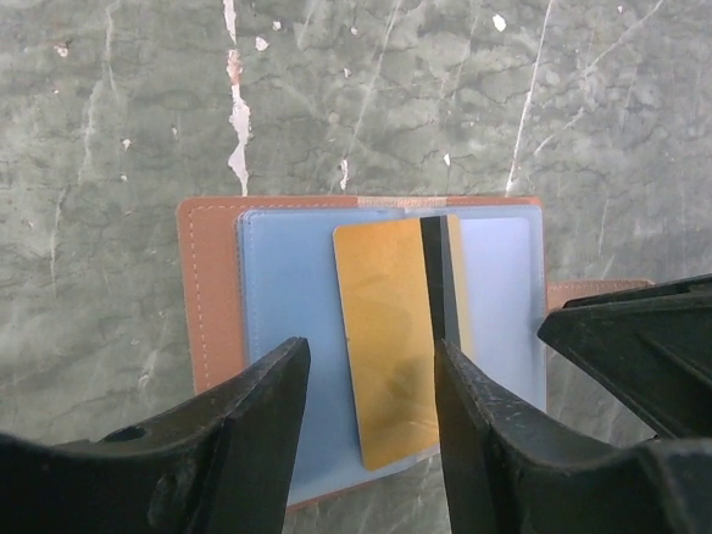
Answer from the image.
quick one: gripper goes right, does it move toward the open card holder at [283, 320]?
no

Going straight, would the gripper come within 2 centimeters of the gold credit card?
yes

